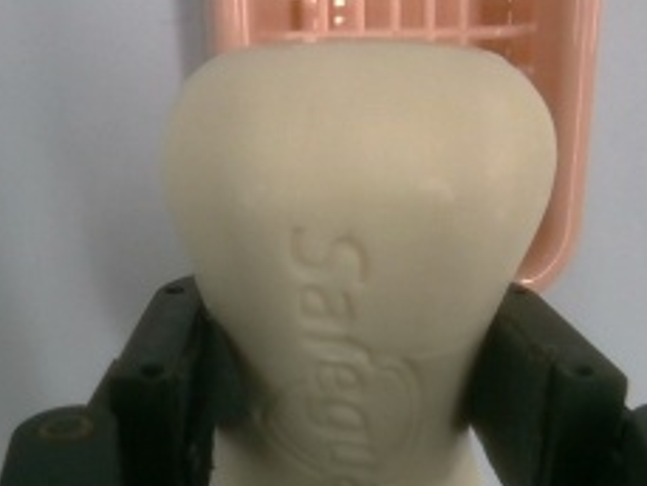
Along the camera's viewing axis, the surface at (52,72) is 15.2 cm out.
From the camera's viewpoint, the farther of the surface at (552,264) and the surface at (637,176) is the surface at (637,176).
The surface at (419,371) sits 8.3 cm from the camera.
